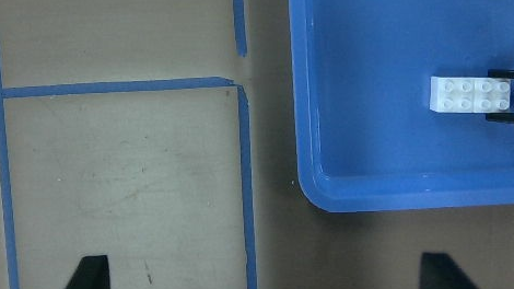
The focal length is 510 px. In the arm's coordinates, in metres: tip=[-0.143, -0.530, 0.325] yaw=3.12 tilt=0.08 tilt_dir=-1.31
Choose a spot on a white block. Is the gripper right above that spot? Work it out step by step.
White block: at (455, 94)
Spot straight below the gripper: (251, 122)
Error right in the image: about 0.188 m
Error up in the image: about 0.025 m
Image right, in the arm's axes = (cos(yaw), sin(yaw)) = (cos(3.12), sin(3.12)) = (-1.000, 0.022)
Image up, in the arm's axes = (-sin(yaw), cos(yaw)) = (-0.022, -1.000)
Move = error right * image right + error up * image up = 0.188 * (-1.000, 0.022) + 0.025 * (-0.022, -1.000) = (-0.189, -0.021) m
Goal = tip + move = (-0.143, -0.530) + (-0.189, -0.021) = (-0.332, -0.551) m
Distance to move = sqrt((-0.189)^2 + (-0.021)^2) = 0.190 m
Lined up (within 0.02 m)? 0.190 >= 0.02, so no
